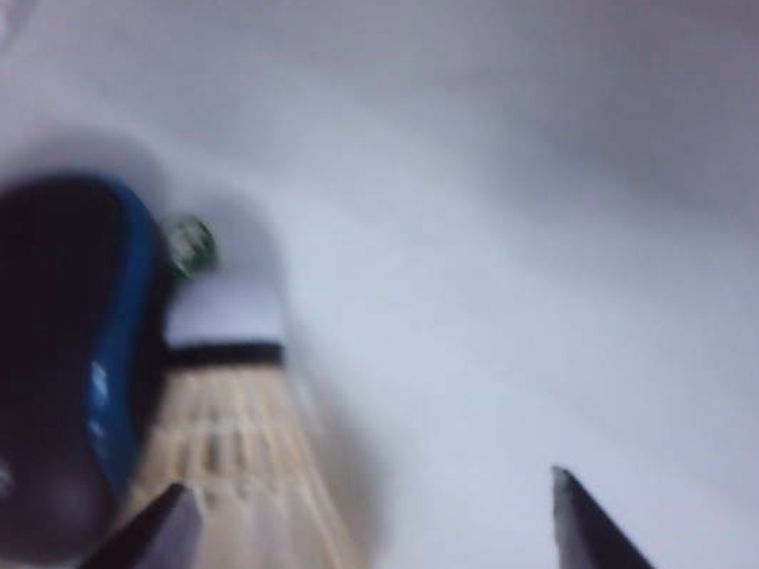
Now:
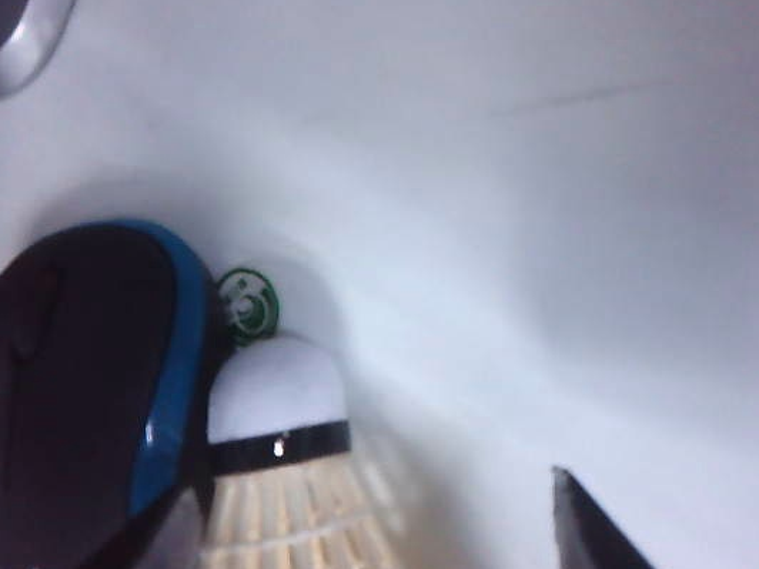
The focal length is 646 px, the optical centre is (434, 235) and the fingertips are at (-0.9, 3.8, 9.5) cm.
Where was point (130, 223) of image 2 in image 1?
[86, 177]
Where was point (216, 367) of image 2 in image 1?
[167, 288]
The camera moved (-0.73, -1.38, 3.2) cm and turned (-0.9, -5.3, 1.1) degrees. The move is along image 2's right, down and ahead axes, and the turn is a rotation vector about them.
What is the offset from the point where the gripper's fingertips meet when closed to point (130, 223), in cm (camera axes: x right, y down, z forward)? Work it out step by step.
Match in image 1: (86, 177)
Lens distortion: small
Without the rotation = (86, 177) rotated by (0.9, 5.3, -1.1) degrees = (158, 175)
Disparity in y = 175 − 223 = -48 px
Pixels from centre = 175 − 235 = -60 px
Depth = (focal length × move down − pixels from centre × move ahead) ÷ disparity = (646 × (-1.38) − (-60) × 3.2) ÷ (-48) = (-891.48 − (-192)) ÷ (-48) = -699.48 ÷ (-48) = 14.6 cm
Right of the camera = (x − centre x) × depth ÷ focal length = (130 − 434) × 14.6 ÷ 646 = -6.9 cm
Down from the camera = (y − centre y) × depth ÷ focal length = (223 − 235) × 14.6 ÷ 646 = -0.3 cm
Offset = (right, down, depth) − fingertips = (-6.9, -0.3, 14.6) − (-0.9, 3.8, 9.5) = (-6.0, -4.1, 5.1) cm
Between the fingers? no
